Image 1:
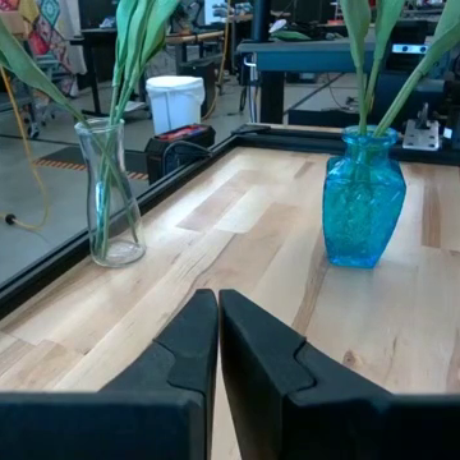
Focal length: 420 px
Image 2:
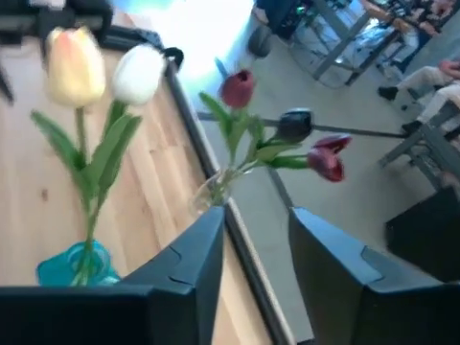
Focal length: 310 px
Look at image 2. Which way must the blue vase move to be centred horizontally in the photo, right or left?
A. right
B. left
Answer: A
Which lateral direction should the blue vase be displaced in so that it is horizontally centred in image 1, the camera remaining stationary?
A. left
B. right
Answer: A
